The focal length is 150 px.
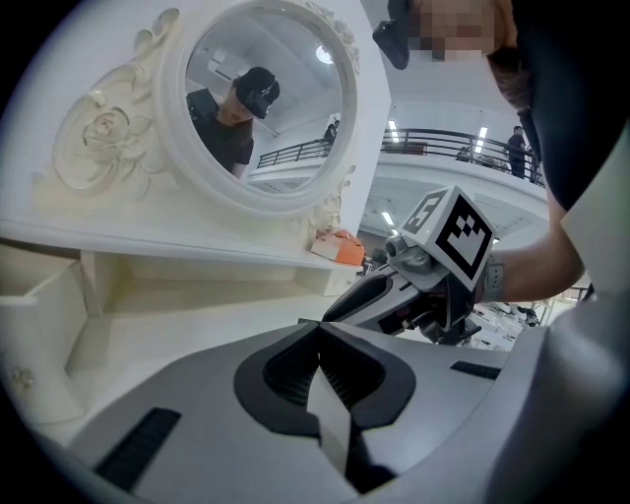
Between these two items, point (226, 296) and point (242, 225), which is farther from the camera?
point (242, 225)

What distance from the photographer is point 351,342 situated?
0.243 ft

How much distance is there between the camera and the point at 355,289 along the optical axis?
0.563ft

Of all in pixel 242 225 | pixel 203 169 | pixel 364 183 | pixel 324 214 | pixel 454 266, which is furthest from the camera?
pixel 364 183

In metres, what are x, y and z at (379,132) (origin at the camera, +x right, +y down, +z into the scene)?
(0.352, -0.668, 0.663)

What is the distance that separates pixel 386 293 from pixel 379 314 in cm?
2.5

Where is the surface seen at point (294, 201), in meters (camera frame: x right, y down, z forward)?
(-0.050, -0.117, 0.332)

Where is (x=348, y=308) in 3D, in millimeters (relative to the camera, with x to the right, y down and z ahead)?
(39, 68, 168)

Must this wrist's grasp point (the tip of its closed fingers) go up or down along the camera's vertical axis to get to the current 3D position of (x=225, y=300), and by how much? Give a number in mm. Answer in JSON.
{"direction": "down", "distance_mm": 24}

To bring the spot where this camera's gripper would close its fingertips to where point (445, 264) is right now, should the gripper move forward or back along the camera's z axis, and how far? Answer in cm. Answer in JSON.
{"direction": "back", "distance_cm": 2.0}

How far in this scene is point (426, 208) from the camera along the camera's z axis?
123 mm

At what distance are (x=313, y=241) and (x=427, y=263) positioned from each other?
33.6 centimetres

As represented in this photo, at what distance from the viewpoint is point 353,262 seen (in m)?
0.42

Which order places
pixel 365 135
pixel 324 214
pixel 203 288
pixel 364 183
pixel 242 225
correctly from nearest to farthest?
pixel 203 288
pixel 242 225
pixel 324 214
pixel 365 135
pixel 364 183

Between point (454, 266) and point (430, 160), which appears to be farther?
point (430, 160)

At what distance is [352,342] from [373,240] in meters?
5.20

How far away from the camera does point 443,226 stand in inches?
3.52

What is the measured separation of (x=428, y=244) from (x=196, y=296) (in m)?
0.28

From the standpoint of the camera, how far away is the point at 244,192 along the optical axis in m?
0.23

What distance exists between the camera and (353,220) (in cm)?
67.3

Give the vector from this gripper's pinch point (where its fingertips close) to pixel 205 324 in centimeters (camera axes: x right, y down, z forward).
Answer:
(-14.0, 3.3, 3.2)

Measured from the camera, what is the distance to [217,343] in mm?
125

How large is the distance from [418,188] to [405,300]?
315.9 centimetres

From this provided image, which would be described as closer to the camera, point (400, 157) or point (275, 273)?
point (275, 273)

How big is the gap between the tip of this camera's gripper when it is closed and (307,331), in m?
0.02

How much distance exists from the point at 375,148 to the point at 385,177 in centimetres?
221.6

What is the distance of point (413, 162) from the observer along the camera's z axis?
80.06 inches
